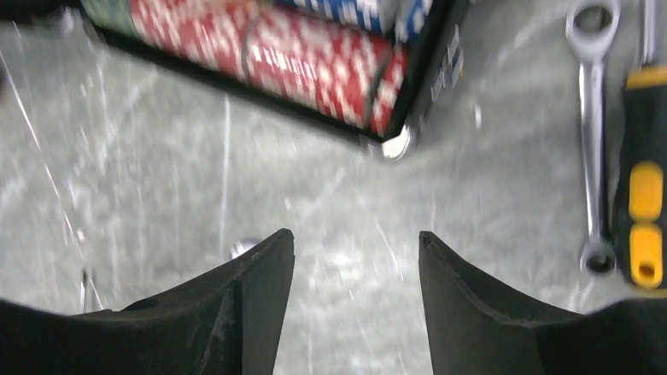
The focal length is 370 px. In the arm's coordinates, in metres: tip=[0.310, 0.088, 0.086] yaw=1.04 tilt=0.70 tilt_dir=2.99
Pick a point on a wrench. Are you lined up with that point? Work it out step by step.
Wrench: pixel (594, 115)
Where the gripper would land if lowered straight down: (399, 194)
Offset right in the image ≈ 0.097 m
Offset up in the image ≈ 0.046 m
Image right, in the arm's axes = (cos(yaw), sin(yaw)) = (cos(1.04), sin(1.04)) = (0.506, 0.862)
Image up, in the arm's axes = (-sin(yaw), cos(yaw)) = (-0.862, 0.506)
Move = offset right · image right + offset up · image up = 0.097 · (0.506, 0.862) + 0.046 · (-0.862, 0.506) = (0.009, 0.107) m
Target = tip + move = (0.310, 0.088) + (0.009, 0.107) = (0.319, 0.195) m
Length of the move = √(0.009² + 0.107²) = 0.107 m
Lined up (within 0.02 m)? 0.107 ≥ 0.02, so no
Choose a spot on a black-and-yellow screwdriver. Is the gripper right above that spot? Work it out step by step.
Black-and-yellow screwdriver: pixel (650, 184)
Where the gripper would land if lowered straight down: (399, 194)
Offset right in the image ≈ 0.117 m
Offset up in the image ≈ 0.018 m
Image right, in the arm's axes = (cos(yaw), sin(yaw)) = (cos(1.04), sin(1.04)) = (0.506, 0.862)
Image up, in the arm's axes = (-sin(yaw), cos(yaw)) = (-0.862, 0.506)
Move = offset right · image right + offset up · image up = 0.117 · (0.506, 0.862) + 0.018 · (-0.862, 0.506) = (0.044, 0.110) m
Target = tip + move = (0.310, 0.088) + (0.044, 0.110) = (0.354, 0.198) m
Length of the move = √(0.044² + 0.110²) = 0.118 m
Lined up (within 0.02 m)? 0.118 ≥ 0.02, so no
